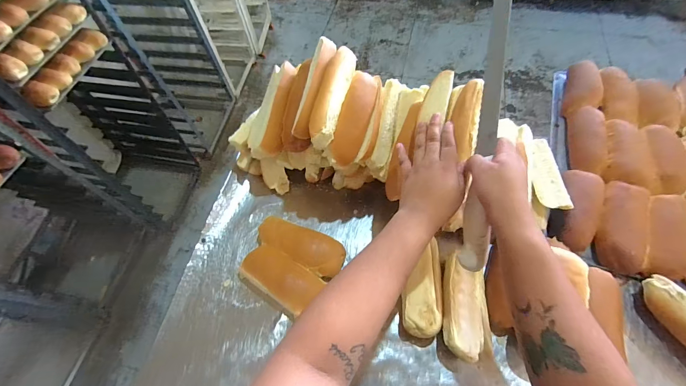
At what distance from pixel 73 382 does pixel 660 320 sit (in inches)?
68.31

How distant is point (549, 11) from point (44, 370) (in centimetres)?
314.4

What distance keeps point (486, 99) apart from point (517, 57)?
2066 mm

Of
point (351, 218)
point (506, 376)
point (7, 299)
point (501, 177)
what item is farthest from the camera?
point (7, 299)

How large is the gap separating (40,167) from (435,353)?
1.221 meters

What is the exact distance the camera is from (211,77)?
170.4 cm

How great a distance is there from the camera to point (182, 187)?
1.636 meters

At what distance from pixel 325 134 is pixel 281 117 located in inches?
4.15

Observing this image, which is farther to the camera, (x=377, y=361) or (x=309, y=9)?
(x=309, y=9)

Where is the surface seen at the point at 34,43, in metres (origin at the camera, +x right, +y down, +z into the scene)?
(-0.848, -0.411, 0.884)

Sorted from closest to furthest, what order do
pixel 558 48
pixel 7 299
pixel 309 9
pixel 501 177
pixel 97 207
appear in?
pixel 501 177 → pixel 7 299 → pixel 97 207 → pixel 558 48 → pixel 309 9

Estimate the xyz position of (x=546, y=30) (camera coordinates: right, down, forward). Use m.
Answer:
(1.299, -1.032, 2.045)

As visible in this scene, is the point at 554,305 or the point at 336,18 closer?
the point at 554,305

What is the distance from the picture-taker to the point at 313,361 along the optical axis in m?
0.266

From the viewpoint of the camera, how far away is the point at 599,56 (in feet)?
6.396

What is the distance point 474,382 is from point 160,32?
182.0 cm

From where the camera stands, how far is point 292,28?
7.563 feet

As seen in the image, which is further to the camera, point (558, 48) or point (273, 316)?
point (558, 48)

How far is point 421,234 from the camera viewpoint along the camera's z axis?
355 mm

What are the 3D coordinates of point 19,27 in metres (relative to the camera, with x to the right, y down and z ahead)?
(-0.845, -0.433, 0.838)

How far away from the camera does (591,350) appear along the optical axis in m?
0.280

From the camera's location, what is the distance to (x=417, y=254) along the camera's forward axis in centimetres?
34.7

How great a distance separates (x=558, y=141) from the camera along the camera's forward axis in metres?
0.639
